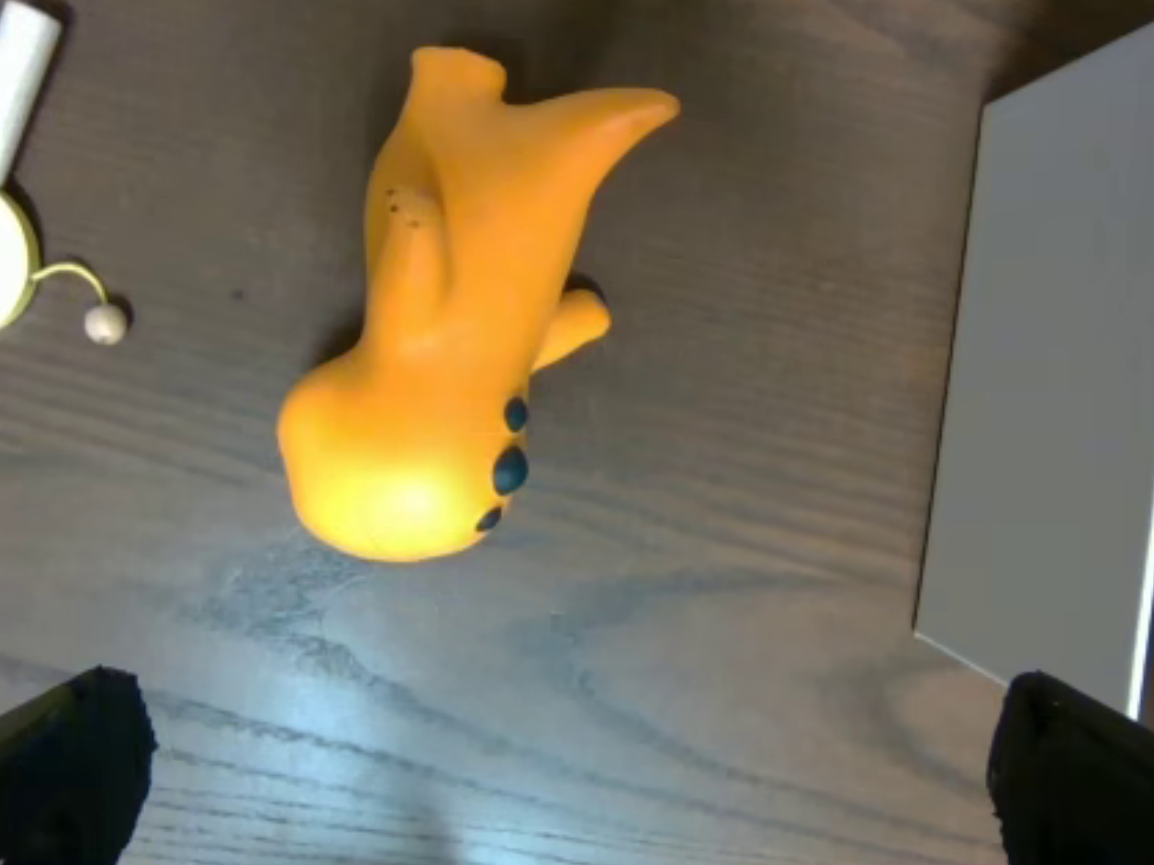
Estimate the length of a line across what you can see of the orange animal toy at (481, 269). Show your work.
Real size ≈ 13.0 cm
Opposite edges: (374, 559), (544, 102)
Size in pixels = √((544 − 374)² + (559 − 102)²) = 488 px
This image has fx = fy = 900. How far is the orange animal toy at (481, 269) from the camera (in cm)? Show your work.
Depth = focal length × real size ÷ size in pixels = 900 × 13.0 ÷ 488 = 24.0 cm
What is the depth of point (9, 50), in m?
0.26
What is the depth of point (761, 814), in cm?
31.1
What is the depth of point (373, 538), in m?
0.24
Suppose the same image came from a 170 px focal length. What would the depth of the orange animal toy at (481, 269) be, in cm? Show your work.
Depth = focal length × real size ÷ size in pixels = 170 × 13.0 ÷ 488 = 4.5 cm
